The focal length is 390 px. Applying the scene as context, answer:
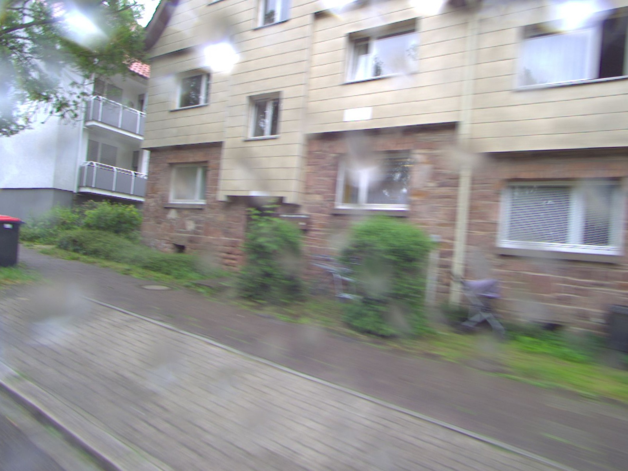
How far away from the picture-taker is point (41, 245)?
1296 cm

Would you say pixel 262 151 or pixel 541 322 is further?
pixel 262 151

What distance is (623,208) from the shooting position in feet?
19.7

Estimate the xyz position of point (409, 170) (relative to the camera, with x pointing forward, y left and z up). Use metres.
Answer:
(8.18, -2.05, 1.34)

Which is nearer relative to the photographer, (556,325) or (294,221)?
(556,325)

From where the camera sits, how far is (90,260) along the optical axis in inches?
427

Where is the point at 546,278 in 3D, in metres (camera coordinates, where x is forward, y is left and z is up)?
(6.40, -3.96, -0.70)

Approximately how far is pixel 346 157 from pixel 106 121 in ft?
41.2

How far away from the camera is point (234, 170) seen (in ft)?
33.3

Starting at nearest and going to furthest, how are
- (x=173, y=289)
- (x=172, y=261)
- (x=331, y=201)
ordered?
1. (x=173, y=289)
2. (x=331, y=201)
3. (x=172, y=261)

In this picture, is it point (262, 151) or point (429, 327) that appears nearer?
point (429, 327)

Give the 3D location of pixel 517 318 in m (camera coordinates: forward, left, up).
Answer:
(6.55, -3.54, -1.39)

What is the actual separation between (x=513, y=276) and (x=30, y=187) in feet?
61.8

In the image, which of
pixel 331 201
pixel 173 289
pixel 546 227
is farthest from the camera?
pixel 331 201

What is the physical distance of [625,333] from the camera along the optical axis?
5.37 metres

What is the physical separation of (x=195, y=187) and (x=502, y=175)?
887 centimetres

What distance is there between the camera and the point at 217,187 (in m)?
11.0

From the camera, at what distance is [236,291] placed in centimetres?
771

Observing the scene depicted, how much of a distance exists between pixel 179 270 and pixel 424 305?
5.90m

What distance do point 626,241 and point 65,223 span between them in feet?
55.0

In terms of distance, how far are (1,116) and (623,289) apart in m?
12.4

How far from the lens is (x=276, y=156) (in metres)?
9.44

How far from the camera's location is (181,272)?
30.1 feet
